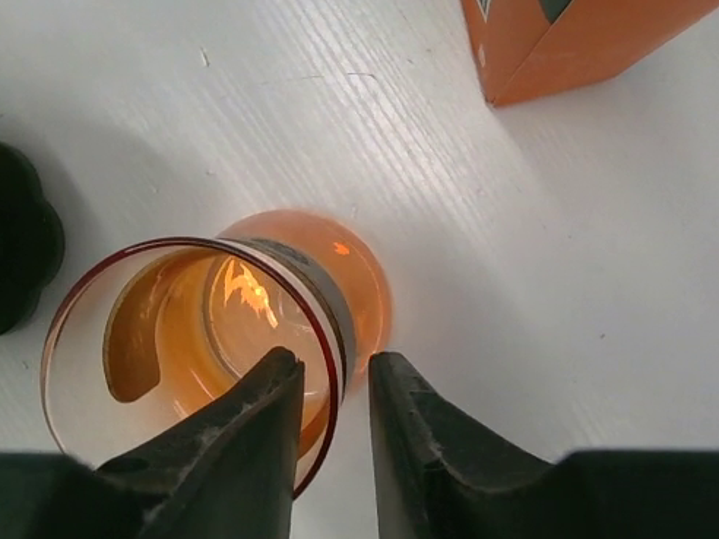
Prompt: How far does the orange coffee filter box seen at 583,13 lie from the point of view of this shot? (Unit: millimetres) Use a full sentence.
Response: The distance from the camera to the orange coffee filter box seen at 583,13 comes out to 144mm.

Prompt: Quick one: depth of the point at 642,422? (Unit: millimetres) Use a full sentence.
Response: Along the camera's viewing axis, the point at 642,422 is 250mm out.

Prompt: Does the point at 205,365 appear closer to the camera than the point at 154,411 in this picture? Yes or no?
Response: no

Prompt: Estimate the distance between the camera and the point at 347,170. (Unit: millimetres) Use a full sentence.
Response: The distance from the camera to the point at 347,170 is 252mm.

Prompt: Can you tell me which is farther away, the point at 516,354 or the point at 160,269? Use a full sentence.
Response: Out of the point at 516,354 and the point at 160,269, the one further from the camera is the point at 516,354.

